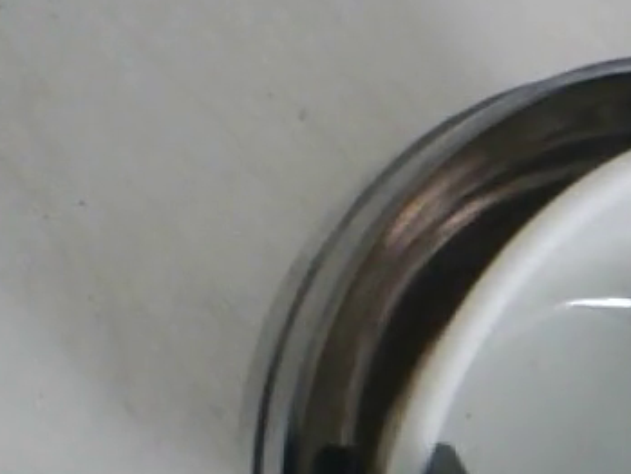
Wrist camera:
From the camera, how far is the spot at [84, 218], in centimetres? Round it. -> 19
how far apart the spot at [165, 227] and the spot at [339, 436]
Use centimetres. Round it. -> 8
How far away does the spot at [339, 436] sit from the point where this was shot, in centimetres? Round it. -> 13
What's the depth to the spot at [248, 444], in centimetres? Round it. -> 20
Determine whether the spot at [165, 227] is positioned at a distance of less than 9 cm from the camera. -> no
Camera-to-spot at [583, 438] range, in centimetres? Round it. -> 15
